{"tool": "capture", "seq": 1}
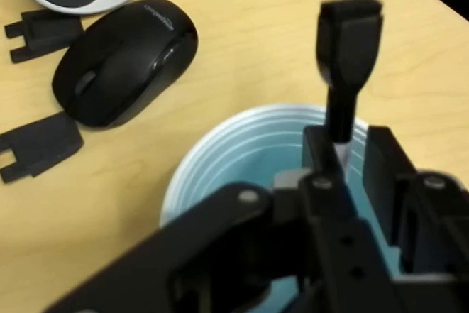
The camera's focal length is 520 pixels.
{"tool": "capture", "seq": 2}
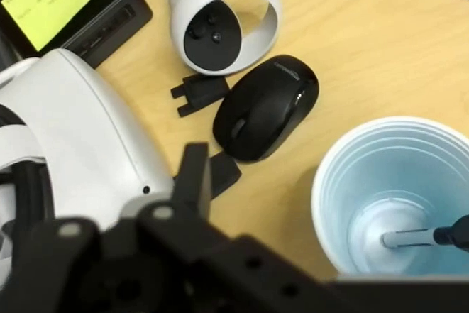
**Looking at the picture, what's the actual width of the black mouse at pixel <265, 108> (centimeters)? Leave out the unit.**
6

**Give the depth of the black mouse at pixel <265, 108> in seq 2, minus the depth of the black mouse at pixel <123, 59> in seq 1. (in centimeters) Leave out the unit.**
9

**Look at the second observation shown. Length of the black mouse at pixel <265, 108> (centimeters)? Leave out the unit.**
9

